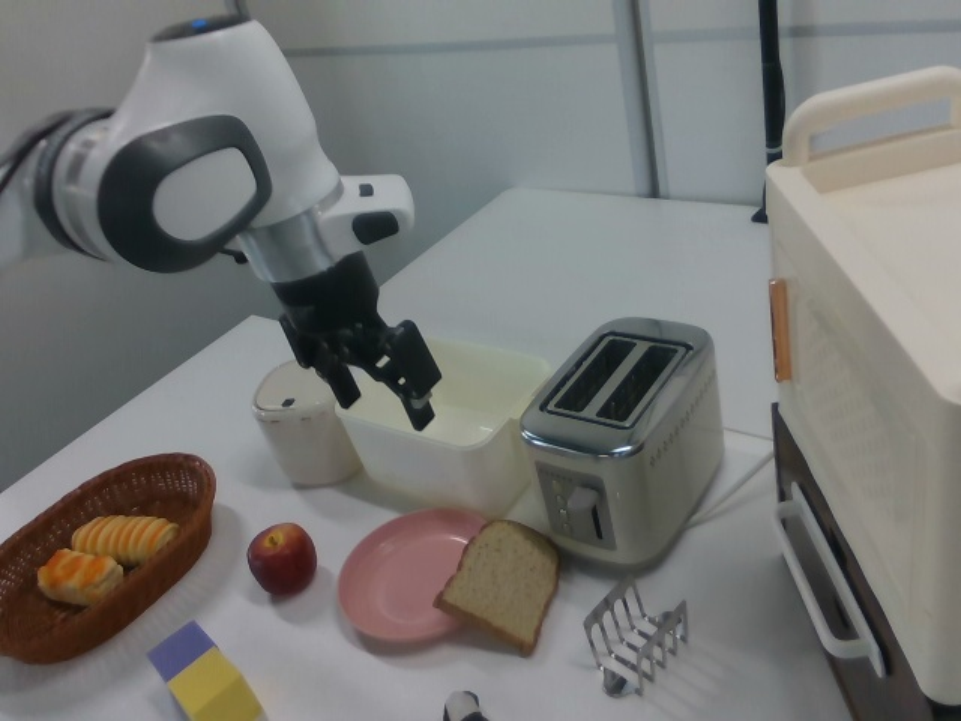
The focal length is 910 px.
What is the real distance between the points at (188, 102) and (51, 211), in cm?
12.0
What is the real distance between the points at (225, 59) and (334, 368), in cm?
29.8
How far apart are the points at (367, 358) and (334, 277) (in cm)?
8.0
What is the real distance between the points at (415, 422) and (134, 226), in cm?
28.6
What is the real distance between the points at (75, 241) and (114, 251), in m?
0.054
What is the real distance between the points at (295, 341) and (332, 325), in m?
0.102
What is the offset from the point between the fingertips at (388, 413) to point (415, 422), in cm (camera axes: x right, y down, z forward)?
2.7, 0.5, -4.2
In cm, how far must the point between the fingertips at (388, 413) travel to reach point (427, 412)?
5.9
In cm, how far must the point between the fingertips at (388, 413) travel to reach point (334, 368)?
6.2
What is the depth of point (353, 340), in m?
0.723
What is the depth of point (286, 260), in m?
0.653
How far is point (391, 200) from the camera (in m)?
0.658
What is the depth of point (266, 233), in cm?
64.0
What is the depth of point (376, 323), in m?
0.713
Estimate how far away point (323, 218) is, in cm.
64.4
